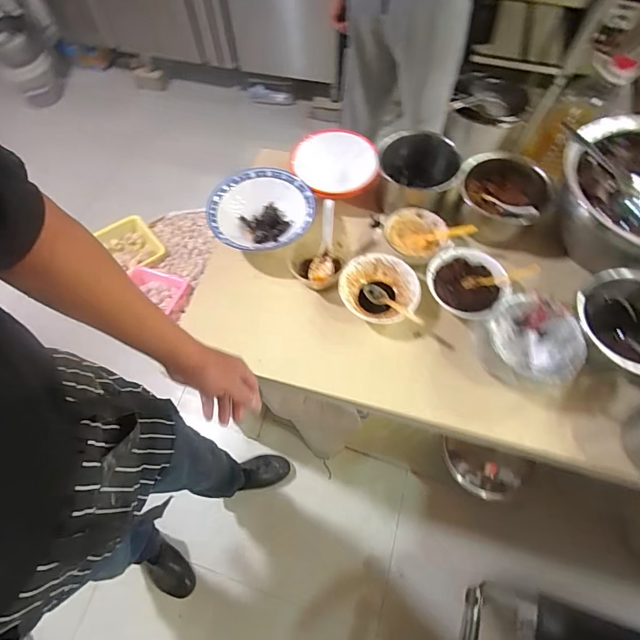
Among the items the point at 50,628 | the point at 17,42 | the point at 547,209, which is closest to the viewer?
the point at 547,209

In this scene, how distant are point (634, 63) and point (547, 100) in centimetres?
27.1

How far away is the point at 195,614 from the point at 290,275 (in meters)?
1.038

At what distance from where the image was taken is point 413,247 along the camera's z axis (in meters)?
0.778

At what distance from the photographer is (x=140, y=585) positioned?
1198 mm

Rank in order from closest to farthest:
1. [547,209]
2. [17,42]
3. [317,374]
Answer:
[317,374]
[547,209]
[17,42]

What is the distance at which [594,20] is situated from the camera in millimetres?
1412

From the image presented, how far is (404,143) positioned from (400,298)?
34.7 cm

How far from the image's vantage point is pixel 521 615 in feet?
3.073

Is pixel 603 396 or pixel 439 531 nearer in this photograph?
pixel 603 396

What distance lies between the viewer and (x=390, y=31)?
3.734 ft

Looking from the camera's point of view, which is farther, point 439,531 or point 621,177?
point 439,531

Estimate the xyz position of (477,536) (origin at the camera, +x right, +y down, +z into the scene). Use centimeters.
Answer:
(43.6, 59.9, 121.8)

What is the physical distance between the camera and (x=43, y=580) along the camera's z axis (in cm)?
40.2

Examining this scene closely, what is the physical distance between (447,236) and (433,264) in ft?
0.222

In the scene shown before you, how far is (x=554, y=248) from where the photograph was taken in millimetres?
816

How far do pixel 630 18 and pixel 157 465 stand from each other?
1.940 m

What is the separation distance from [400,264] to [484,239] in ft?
0.635

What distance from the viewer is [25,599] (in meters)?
0.392

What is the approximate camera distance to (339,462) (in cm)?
134.5

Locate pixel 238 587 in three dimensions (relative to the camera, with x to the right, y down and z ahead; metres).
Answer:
(-0.237, 0.762, 1.222)

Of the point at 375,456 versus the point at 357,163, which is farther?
the point at 375,456

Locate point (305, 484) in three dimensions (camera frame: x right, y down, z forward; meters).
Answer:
(-0.049, 0.500, 1.306)
